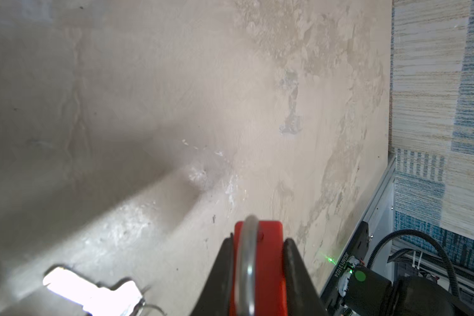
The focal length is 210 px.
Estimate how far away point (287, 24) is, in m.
0.18
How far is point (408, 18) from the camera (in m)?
0.41
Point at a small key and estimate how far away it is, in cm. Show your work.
Location: (113, 307)
Endpoints: (53, 291), (138, 308)
Span in the image = √((138 - 53)² + (308 - 291)²) = 87 px
True span ≈ 4.3 cm
Depth = focal length × true span / span in the image = 210 × 4.3 / 87 = 10.4 cm
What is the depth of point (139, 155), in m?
0.11
